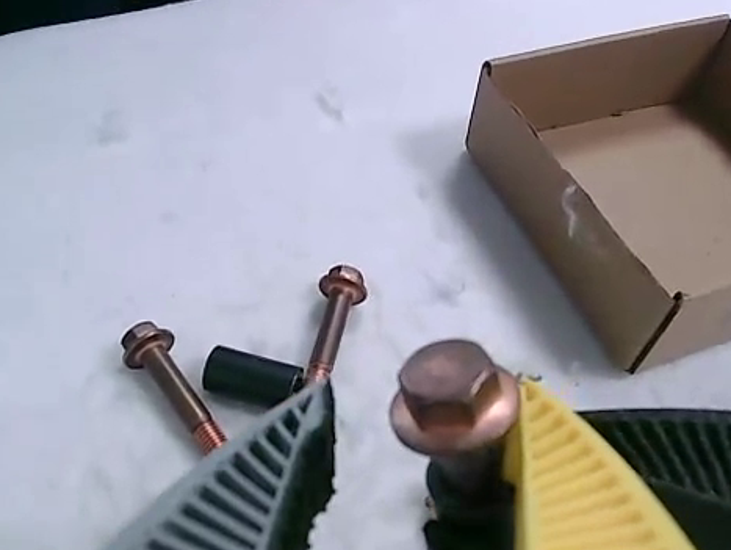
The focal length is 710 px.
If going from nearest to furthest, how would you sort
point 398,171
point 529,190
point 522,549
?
point 522,549
point 529,190
point 398,171

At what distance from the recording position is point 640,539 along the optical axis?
0.09 metres

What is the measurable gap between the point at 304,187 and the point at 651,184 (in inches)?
6.85

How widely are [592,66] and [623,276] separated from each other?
0.13 m

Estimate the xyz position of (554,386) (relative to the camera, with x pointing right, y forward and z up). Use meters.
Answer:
(0.076, 0.280, -0.045)

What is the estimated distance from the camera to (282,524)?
3.83 inches

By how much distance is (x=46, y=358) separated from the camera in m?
0.28

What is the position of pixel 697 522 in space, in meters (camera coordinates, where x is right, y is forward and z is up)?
(0.057, 0.119, -0.042)

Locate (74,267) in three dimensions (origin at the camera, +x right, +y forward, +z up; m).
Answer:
(-0.123, 0.305, 0.003)

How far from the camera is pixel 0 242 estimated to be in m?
0.31

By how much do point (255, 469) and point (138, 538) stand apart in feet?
0.06

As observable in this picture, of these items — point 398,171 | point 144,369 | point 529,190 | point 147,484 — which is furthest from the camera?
point 398,171

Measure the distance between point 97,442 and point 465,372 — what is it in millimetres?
191

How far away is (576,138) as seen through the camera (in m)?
0.37

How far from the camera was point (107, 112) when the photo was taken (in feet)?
1.20

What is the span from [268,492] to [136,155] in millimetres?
280

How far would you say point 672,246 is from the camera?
0.33 m

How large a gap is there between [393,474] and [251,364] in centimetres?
6.6

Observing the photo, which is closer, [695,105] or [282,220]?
[282,220]

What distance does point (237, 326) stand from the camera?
29.0 centimetres

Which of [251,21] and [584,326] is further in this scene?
[251,21]

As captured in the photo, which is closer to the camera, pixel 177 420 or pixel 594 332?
pixel 177 420

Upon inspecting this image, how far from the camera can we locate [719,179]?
35.8cm
